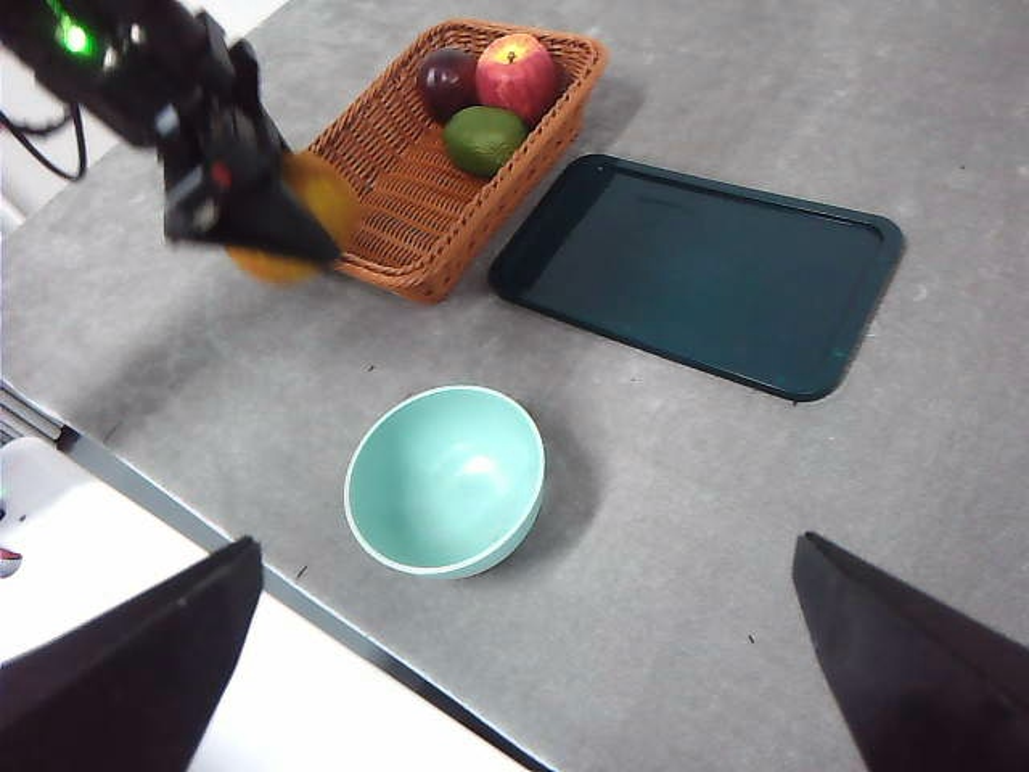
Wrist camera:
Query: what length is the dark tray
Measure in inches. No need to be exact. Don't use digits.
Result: eleven inches
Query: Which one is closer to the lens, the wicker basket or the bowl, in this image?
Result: the bowl
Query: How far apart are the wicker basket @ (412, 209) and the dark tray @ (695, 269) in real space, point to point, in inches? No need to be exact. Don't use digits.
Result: ten inches
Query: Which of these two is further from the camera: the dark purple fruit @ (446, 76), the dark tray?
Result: the dark purple fruit
